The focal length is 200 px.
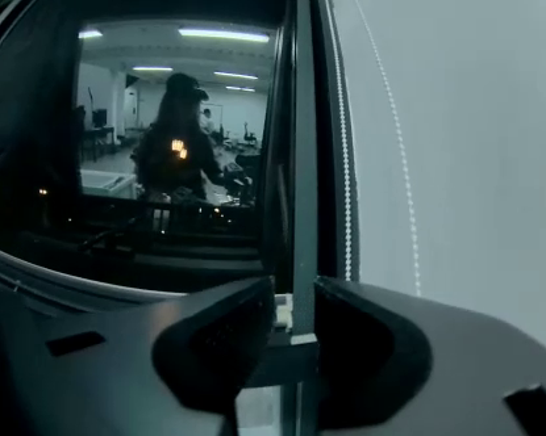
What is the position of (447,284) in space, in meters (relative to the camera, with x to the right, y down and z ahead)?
(0.118, 0.051, 0.108)

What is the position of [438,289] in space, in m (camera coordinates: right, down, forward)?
(0.116, 0.056, 0.115)

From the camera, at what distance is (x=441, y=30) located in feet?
0.273

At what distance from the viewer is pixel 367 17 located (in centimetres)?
16.6

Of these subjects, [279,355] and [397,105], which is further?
[279,355]

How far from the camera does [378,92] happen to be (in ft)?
0.562

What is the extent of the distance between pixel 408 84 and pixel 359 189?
122mm

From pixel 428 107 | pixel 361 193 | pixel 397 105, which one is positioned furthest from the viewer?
pixel 361 193

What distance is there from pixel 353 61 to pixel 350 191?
0.623ft

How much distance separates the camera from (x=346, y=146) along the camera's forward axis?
8.76 inches

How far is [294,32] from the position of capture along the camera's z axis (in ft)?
0.856

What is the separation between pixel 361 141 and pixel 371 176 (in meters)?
0.049

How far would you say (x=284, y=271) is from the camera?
0.236 metres

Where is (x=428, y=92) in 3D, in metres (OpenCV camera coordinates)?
(0.127, -0.098, 0.113)

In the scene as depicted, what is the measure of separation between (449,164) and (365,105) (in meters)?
0.134

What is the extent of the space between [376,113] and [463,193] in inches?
5.06

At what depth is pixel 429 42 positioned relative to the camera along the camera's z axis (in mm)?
98

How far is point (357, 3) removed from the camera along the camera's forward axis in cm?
17.9

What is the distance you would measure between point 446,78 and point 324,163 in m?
0.163

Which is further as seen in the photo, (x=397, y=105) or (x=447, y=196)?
(x=397, y=105)

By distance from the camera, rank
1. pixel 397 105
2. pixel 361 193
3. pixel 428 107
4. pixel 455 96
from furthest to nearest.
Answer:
pixel 361 193, pixel 397 105, pixel 428 107, pixel 455 96

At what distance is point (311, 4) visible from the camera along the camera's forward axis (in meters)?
0.273

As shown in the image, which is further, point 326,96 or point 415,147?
point 326,96
